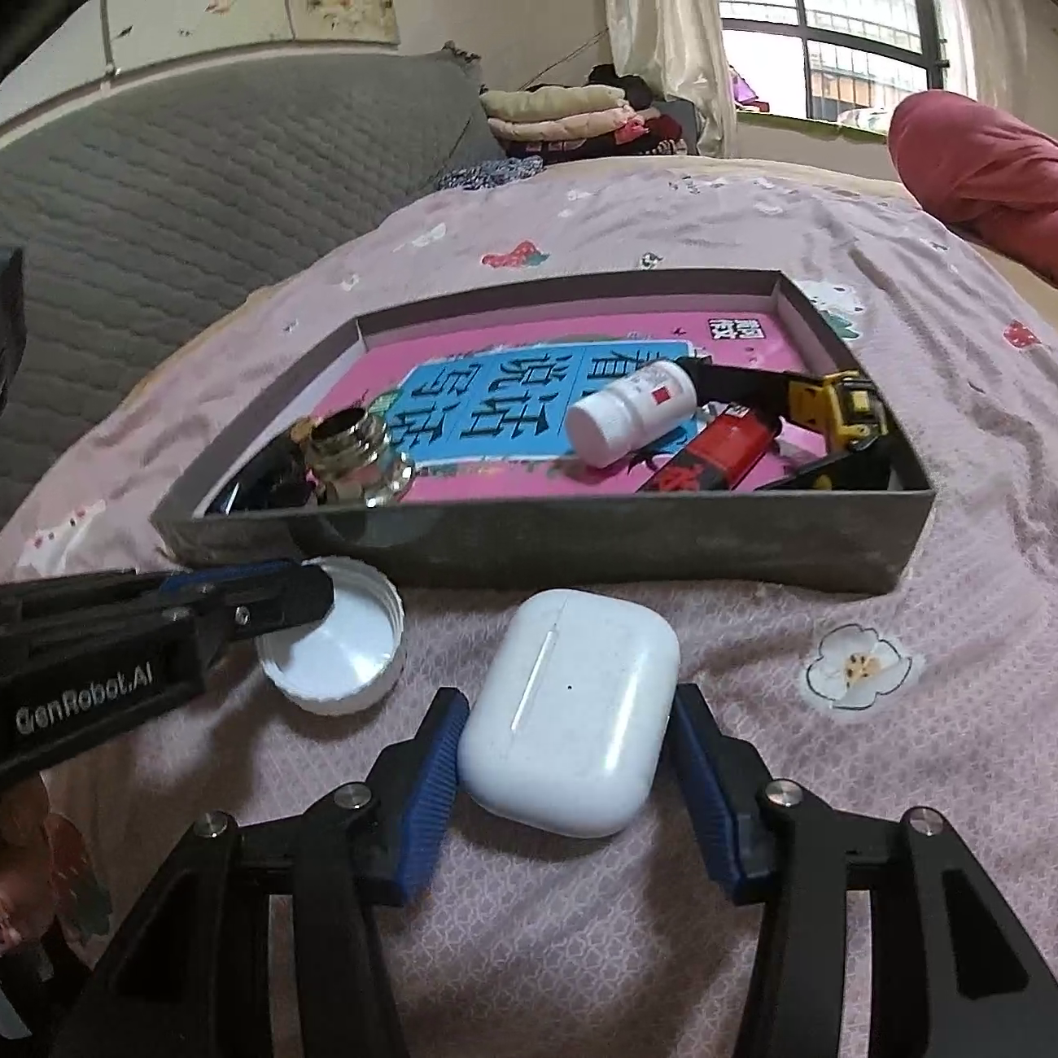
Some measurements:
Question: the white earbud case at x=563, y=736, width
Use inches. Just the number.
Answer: 1.6

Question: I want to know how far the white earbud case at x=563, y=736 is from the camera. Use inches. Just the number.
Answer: 3.9

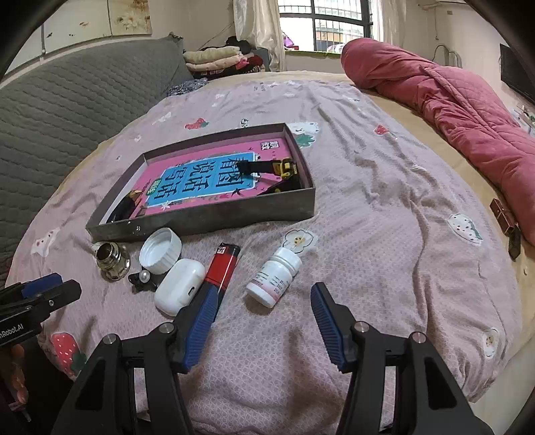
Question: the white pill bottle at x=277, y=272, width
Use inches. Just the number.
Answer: 1.0

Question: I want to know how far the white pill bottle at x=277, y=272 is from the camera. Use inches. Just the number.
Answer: 6.2

